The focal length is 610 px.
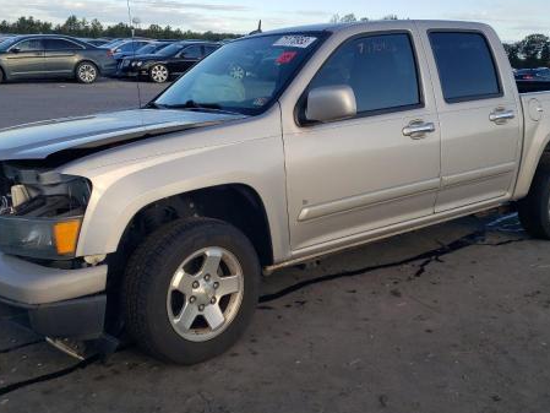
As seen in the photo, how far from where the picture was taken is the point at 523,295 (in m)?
4.16

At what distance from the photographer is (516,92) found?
15.9 ft

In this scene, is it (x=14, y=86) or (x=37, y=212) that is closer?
(x=37, y=212)

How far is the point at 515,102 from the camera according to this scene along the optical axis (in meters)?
4.77

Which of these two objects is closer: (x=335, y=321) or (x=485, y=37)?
(x=335, y=321)

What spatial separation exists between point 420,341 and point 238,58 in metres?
2.31

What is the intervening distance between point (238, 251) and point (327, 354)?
0.77 meters

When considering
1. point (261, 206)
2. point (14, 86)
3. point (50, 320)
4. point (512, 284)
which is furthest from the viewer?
point (14, 86)

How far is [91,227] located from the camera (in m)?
2.93

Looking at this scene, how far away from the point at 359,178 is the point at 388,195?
330 mm

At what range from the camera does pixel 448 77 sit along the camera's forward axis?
442 cm

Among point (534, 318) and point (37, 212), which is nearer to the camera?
point (37, 212)

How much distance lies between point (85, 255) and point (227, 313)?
87cm

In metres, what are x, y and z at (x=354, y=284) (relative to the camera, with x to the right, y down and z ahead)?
(0.58, 0.57, 4.39)

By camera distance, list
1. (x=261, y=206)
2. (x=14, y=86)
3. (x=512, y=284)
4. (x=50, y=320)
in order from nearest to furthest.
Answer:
(x=50, y=320) → (x=261, y=206) → (x=512, y=284) → (x=14, y=86)

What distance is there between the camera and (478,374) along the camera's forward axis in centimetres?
317

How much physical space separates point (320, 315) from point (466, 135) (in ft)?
5.64

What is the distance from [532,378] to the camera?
3.12 metres

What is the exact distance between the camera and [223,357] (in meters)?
3.42

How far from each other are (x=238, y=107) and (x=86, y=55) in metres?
18.2

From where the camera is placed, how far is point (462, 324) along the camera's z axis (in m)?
3.75

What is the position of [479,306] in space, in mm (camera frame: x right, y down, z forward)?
(1357, 666, 3997)

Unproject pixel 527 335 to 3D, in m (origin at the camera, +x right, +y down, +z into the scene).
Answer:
(1.51, 0.77, 3.60)
